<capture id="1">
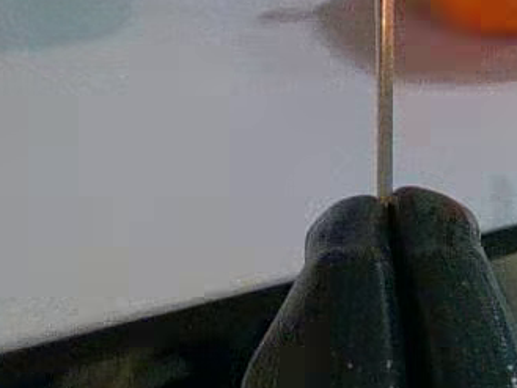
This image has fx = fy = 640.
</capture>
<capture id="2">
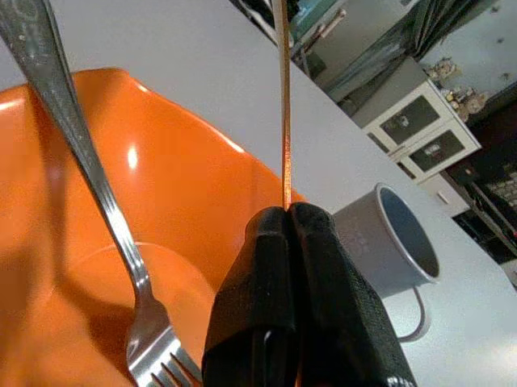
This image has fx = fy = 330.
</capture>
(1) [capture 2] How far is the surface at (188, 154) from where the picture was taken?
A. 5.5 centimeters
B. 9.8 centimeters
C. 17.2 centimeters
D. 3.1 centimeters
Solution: C
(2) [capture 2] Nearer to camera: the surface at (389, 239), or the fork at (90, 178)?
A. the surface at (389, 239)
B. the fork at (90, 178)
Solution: B
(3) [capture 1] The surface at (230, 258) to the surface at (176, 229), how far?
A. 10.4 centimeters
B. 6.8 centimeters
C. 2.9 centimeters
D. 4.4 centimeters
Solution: C
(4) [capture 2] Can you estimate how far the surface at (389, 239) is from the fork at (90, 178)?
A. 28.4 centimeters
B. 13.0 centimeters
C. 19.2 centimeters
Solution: C
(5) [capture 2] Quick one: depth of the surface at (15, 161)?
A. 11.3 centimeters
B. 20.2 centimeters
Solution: A
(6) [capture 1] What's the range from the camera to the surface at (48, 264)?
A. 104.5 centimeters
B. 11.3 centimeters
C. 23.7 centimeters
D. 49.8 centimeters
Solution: C
